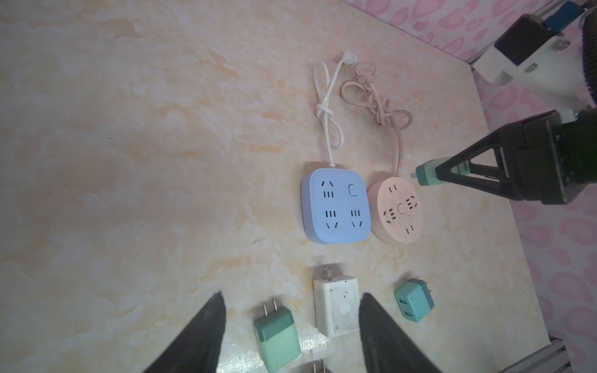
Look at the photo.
If a push sent the teal charger at (413, 296) sliding away from the light green charger at (274, 327), which direction would it head from the camera's viewpoint, right or left? right
To place a cup beside the light green charger at (274, 327) on the side away from the teal charger at (413, 296), should it go left or right of the light green charger at (274, 327) in the image? left
Which of the gripper's sides, right or left, faces the white charger at (336, 290) from the wrist camera's view? right
